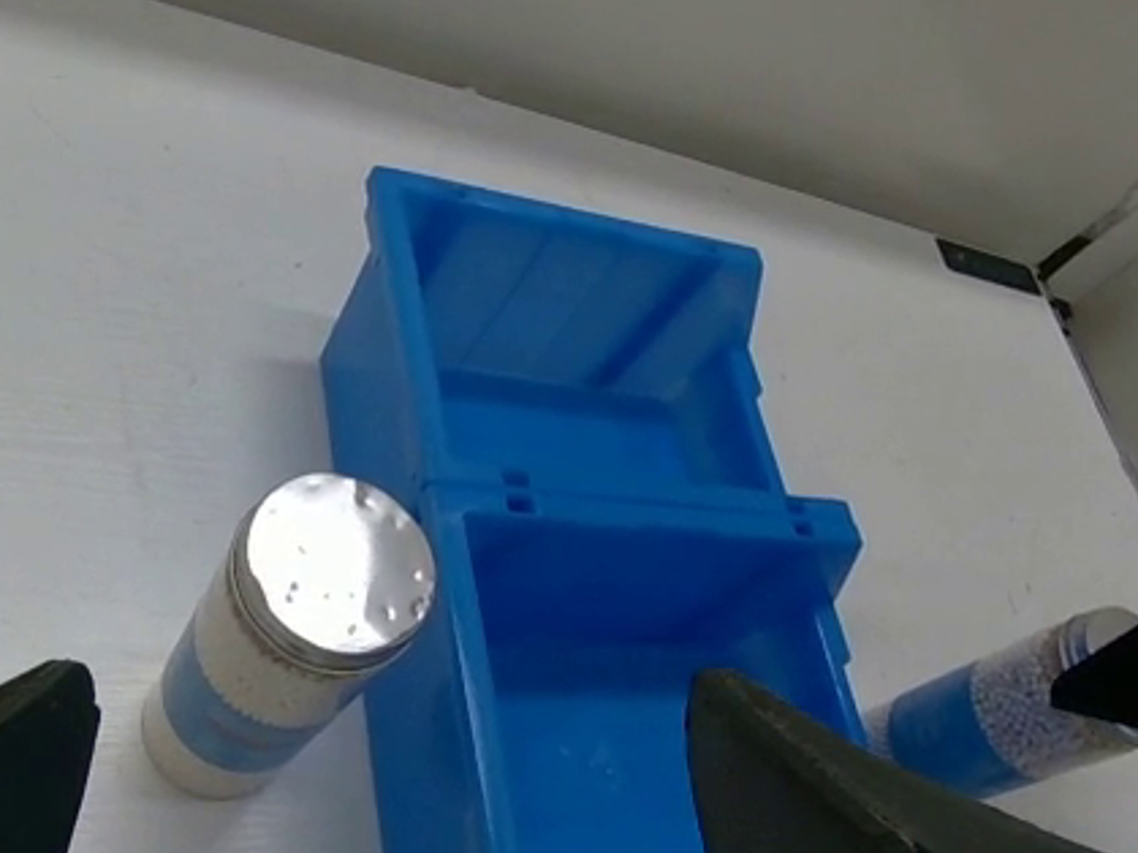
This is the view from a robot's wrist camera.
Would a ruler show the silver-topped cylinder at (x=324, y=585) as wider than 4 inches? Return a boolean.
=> false
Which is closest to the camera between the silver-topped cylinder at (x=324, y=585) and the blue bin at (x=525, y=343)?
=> the silver-topped cylinder
